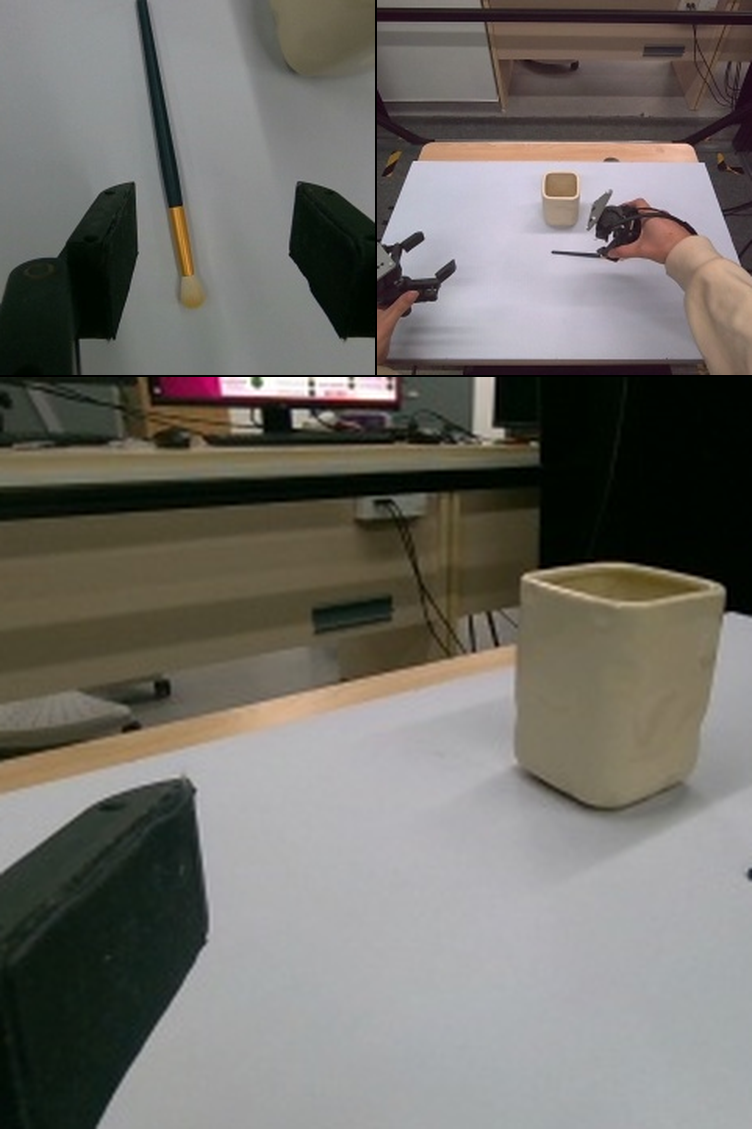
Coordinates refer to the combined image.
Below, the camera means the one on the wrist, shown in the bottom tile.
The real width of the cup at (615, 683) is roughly 9.6 centimetres.
